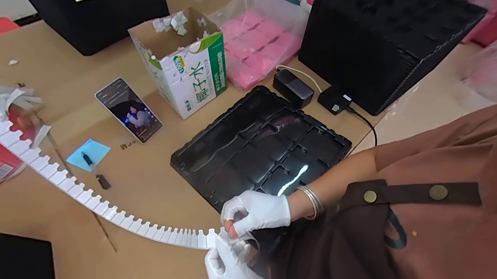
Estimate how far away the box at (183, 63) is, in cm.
60.8
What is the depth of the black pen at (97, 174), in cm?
54.5
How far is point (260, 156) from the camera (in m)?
0.577
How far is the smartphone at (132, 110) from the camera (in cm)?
56.2
